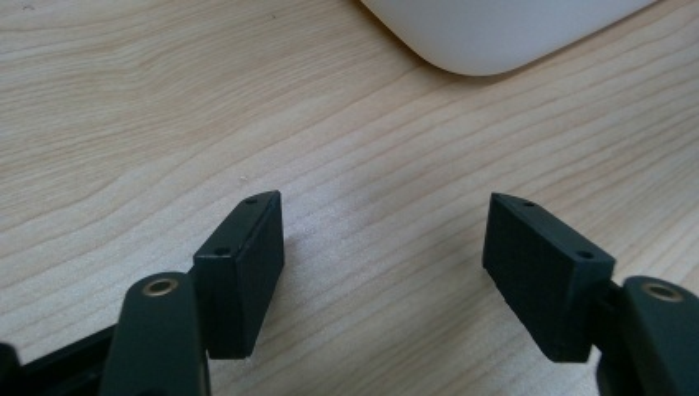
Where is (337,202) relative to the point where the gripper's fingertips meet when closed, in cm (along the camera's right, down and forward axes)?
(-1.4, -0.6, 0.4)

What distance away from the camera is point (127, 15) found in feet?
0.504

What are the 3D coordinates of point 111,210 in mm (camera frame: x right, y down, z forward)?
(-76, 4, 113)

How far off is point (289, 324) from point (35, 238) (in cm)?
8.2

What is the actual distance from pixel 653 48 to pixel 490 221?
14.2 cm

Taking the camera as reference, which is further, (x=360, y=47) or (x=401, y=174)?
(x=360, y=47)

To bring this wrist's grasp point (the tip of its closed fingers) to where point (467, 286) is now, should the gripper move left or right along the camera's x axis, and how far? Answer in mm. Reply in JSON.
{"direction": "right", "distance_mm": 26}

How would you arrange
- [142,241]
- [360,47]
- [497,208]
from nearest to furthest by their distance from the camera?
[497,208], [142,241], [360,47]

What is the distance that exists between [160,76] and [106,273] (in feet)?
0.255

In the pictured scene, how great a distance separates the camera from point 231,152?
0.125m

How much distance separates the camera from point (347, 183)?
0.121 m

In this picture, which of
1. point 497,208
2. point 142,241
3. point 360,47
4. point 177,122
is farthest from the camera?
point 360,47

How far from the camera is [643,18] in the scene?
16.8cm

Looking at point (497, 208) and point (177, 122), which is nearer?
point (497, 208)

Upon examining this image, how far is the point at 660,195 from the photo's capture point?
0.407ft

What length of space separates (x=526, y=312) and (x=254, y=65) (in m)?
0.128

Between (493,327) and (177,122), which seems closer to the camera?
(493,327)

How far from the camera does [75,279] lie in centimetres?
10.3

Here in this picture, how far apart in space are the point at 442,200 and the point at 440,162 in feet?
0.049

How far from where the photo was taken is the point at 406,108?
0.137 m

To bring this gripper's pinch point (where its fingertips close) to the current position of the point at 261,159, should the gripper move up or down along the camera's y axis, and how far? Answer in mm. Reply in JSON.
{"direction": "up", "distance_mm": 21}

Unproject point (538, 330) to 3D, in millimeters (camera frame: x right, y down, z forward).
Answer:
(39, 27, 74)

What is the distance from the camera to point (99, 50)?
14.4cm

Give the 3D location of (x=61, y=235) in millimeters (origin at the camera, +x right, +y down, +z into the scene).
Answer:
(-88, 11, 109)

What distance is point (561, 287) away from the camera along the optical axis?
0.067m

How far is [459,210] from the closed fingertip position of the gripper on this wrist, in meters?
0.027

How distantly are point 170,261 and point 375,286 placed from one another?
6.2cm
